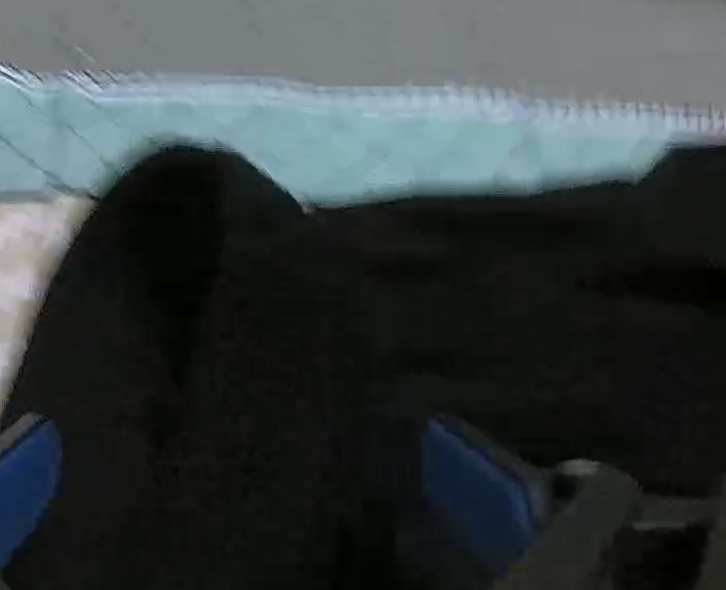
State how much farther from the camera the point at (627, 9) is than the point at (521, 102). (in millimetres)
88 millimetres.
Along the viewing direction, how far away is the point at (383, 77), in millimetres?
376 millimetres.
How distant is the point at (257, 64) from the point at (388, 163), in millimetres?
92 millimetres.
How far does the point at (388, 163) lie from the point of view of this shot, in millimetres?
330 millimetres.
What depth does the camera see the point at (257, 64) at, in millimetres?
364 millimetres.
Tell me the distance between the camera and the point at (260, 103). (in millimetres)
342 millimetres.
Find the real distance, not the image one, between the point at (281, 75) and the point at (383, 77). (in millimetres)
53 millimetres.
